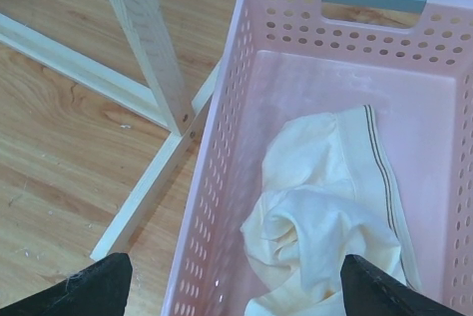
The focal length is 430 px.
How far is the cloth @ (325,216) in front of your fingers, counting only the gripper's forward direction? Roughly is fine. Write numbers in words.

seven centimetres

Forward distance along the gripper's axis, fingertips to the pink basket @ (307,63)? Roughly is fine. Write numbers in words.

twenty-nine centimetres

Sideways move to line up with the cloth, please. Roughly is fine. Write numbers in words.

right by five centimetres

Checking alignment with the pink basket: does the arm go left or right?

right

